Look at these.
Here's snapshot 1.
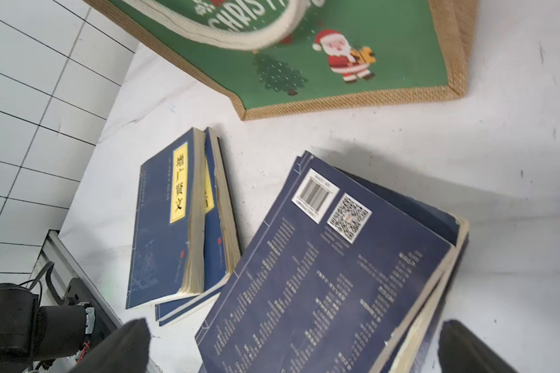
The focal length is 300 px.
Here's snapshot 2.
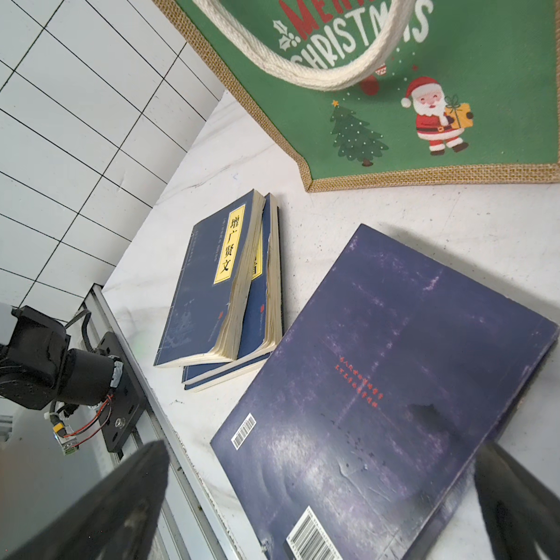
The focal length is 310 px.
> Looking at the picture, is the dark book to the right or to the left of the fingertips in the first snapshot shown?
Left
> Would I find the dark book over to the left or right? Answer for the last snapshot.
Right
